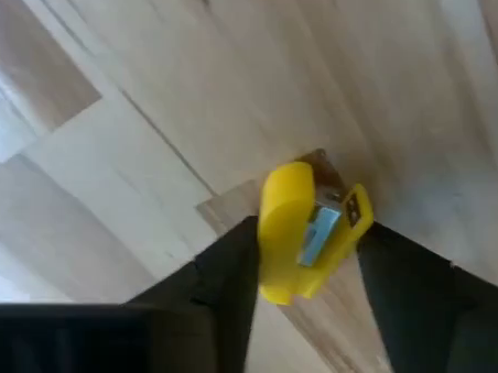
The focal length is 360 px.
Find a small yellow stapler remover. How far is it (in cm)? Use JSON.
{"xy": [316, 218], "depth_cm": 8.2}
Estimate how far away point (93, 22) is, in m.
0.079
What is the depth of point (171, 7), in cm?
7.6
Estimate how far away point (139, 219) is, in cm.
10.6
